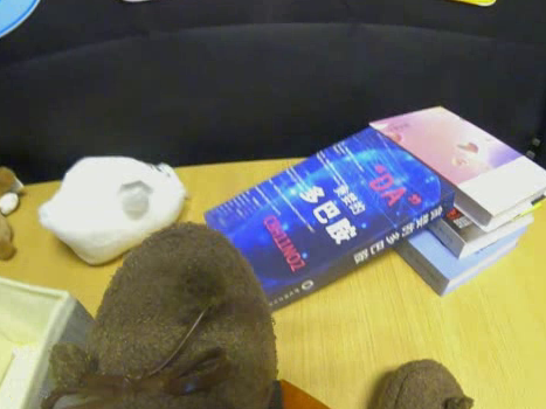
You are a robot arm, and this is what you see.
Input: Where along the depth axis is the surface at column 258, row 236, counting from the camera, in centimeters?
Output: 43
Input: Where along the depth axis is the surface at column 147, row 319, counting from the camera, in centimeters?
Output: 12
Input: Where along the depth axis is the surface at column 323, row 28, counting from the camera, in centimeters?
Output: 58
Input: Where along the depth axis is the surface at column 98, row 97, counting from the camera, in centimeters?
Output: 61
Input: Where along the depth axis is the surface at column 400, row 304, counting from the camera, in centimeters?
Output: 40
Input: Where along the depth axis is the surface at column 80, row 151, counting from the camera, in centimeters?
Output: 68
